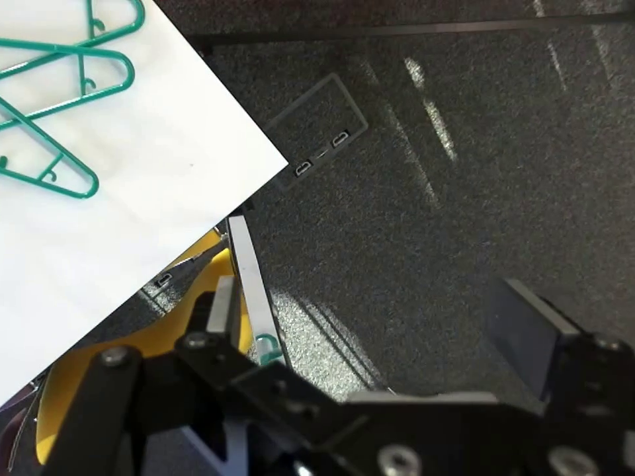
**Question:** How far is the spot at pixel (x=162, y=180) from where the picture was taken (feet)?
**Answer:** I'd say 2 ft.

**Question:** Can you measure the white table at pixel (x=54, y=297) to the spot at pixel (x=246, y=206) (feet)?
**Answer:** The distance is about 3 ft.

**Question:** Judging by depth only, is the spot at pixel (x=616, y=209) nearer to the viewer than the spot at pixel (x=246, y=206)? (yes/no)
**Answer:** no

